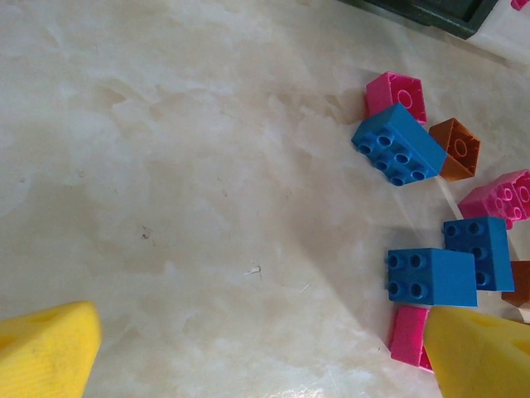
Q: How much space is there between your fingertips and the blue lego at (392, 140)? Use a full sentence.
A: The blue lego at (392, 140) sits 5.7 inches from the gripper's fingertips.
Q: If the end effector should aim straight at the magenta brick at (391, 89), what in-plane move is needed? Use a full sentence.
A: Centering the claw on the magenta brick at (391, 89) means moving it 3.3 inches to the right and 1.8 inches up.
Q: What direction, left or right, puts the gripper in line with the pink brick at (505, 198)? Use a full sentence.
A: To reach the pink brick at (505, 198), the hand has to go right.
Q: The gripper must shift which way to line up with the blue brick at (433, 277), left or right? Use a full sentence.
A: Horizontally, the blue brick at (433, 277) is offset from the gripper to the right.
